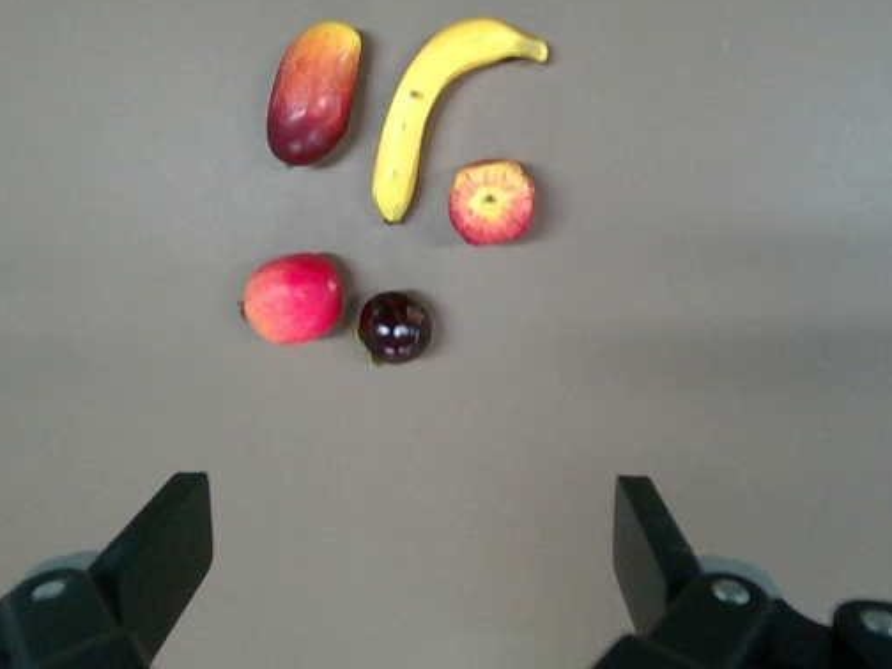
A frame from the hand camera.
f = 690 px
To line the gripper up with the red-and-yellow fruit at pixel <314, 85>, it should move 0.10 metres to the left and 0.16 metres up.
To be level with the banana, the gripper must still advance 0.39 metres.
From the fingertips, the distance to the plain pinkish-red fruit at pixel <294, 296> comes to 0.40 metres.
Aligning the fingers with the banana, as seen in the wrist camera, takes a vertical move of 0.19 metres up.
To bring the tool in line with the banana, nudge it right.
